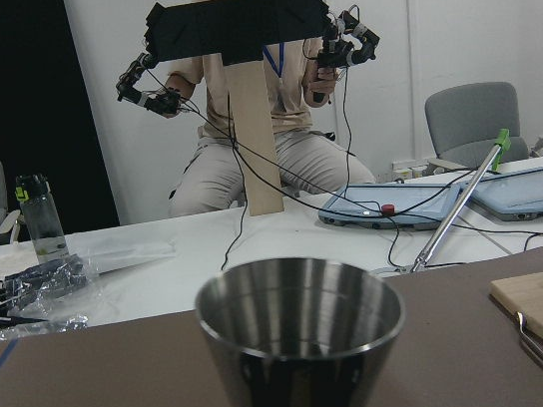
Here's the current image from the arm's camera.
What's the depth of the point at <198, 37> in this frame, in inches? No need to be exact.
I'd estimate 43 inches.
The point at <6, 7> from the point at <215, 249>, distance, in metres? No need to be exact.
That's roughly 1.77 metres.
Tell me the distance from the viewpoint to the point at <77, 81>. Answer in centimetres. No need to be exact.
Looks like 219 centimetres.
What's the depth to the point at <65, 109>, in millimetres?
Somewhere near 2217 millimetres.
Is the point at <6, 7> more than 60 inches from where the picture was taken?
Yes
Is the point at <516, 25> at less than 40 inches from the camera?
No
